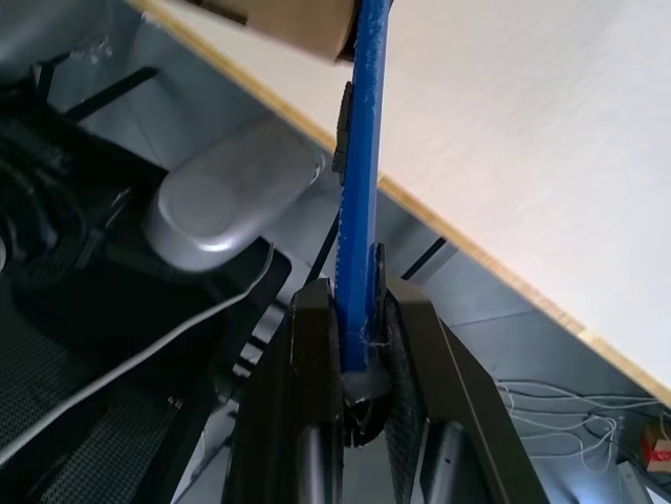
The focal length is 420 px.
How far is the spot at (x=446, y=152) from me, looking through this camera?
(A) 21 cm
(B) 32 cm
(A)
Which has the larger distance to the camera, the blue cutter at (x=363, y=168) or the spot at (x=145, y=64)?
(A) the spot at (x=145, y=64)
(B) the blue cutter at (x=363, y=168)
(A)
From this vantage point, how far off is the spot at (x=649, y=258)?
(A) 46 cm
(B) 22 cm
(C) 5 cm
(D) 10 cm
(B)
So how far is the blue cutter at (x=363, y=168) from the spot at (x=567, y=387)?
(A) 110 cm
(B) 158 cm
(A)
Given the spot at (x=567, y=387) and the spot at (x=229, y=169), return the one closer to the camera.
(A) the spot at (x=567, y=387)
(B) the spot at (x=229, y=169)
(B)
